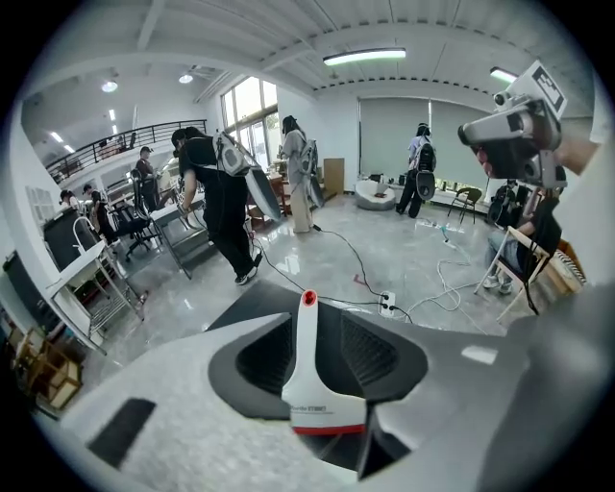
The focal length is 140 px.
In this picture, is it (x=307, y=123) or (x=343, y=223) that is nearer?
(x=343, y=223)

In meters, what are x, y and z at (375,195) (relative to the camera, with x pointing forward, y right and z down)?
(2.913, 1.375, -1.055)

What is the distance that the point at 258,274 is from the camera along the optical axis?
57.12 inches

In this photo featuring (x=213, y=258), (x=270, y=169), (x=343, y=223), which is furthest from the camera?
(x=270, y=169)

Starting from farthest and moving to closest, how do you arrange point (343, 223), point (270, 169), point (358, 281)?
point (270, 169), point (343, 223), point (358, 281)

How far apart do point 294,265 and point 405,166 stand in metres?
3.75

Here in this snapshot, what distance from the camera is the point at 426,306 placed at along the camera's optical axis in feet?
3.10

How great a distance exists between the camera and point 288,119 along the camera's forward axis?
1.47 metres

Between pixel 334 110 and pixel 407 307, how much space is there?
4.46 m

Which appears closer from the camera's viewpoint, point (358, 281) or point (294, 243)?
point (358, 281)

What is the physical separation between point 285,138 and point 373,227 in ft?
5.73

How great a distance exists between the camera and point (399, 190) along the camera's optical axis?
9.844 feet

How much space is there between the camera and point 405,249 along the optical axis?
5.292 ft

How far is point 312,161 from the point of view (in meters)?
1.63

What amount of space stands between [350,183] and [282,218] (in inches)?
94.02

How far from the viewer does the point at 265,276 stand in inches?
55.94

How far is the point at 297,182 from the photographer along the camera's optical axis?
1746 mm

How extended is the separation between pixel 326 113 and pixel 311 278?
417.3 cm

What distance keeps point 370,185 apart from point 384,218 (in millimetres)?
1116

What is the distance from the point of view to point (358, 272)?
1384 millimetres

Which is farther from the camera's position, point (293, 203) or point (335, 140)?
point (335, 140)

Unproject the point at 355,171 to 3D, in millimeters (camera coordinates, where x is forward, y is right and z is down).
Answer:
(3674, 1195, -2007)

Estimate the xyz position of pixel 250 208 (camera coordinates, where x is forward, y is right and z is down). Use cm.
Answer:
(234.3, -105.1, -62.1)
